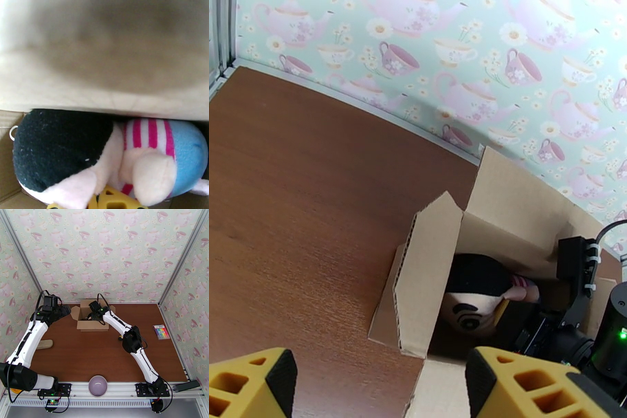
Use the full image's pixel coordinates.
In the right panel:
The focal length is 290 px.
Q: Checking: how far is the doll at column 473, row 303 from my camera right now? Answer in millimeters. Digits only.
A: 307
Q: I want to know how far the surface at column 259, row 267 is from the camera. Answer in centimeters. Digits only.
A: 30.8
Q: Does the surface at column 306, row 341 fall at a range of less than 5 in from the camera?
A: No
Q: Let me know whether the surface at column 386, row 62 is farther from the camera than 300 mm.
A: Yes
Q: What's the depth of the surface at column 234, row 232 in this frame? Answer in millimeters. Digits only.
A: 307
